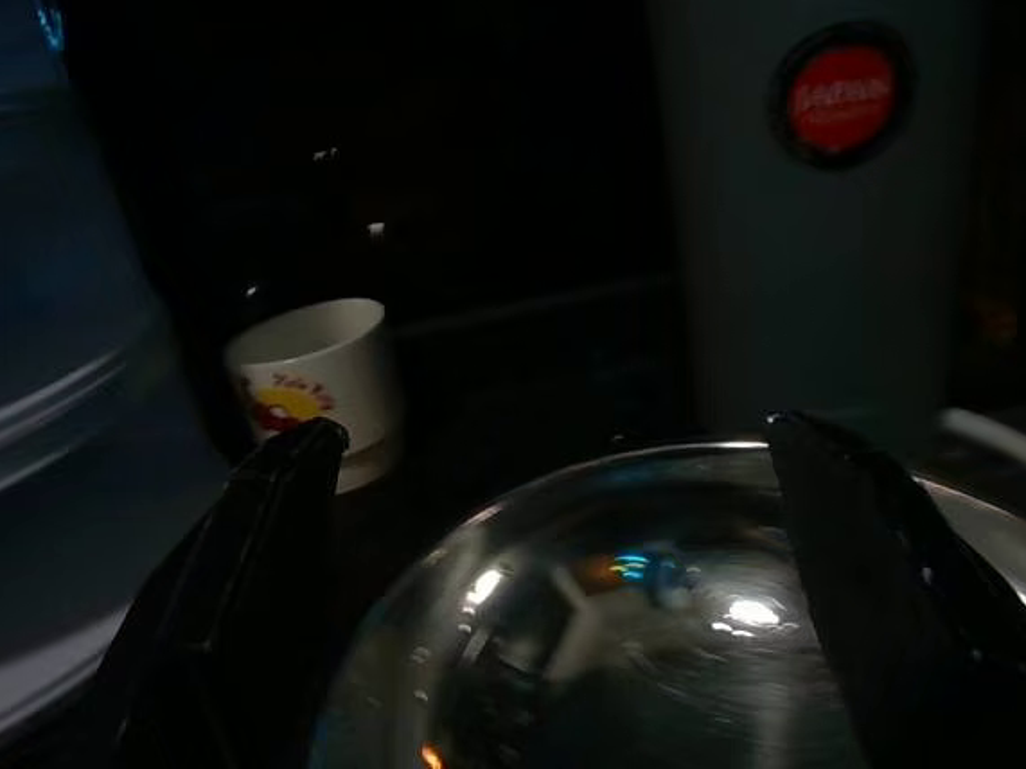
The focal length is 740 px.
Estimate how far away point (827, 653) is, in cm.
8.9
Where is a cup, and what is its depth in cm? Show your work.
Pixel: (317, 360)
Edges: (248, 416), (395, 383)
Apparent size = √((395 − 248)² + (416 − 383)²) = 151 px
Physical size ≈ 7.7 cm
Distance from the camera = focal length × physical size / apparent size = 740 × 7.7 / 151 = 37.7 cm
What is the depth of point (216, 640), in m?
0.066
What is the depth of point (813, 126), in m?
0.264
